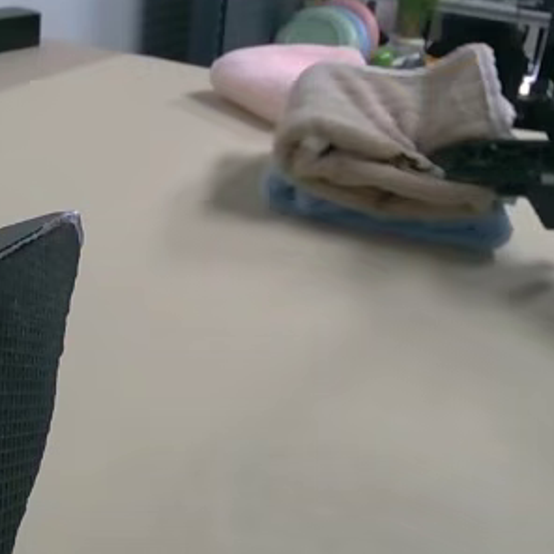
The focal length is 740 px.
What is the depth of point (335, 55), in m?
0.746
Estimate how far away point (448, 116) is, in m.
0.454
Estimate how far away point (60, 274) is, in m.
0.096
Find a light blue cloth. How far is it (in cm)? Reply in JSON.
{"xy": [483, 234], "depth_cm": 43.3}
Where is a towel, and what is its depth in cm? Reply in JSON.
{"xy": [358, 128], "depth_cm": 44.4}
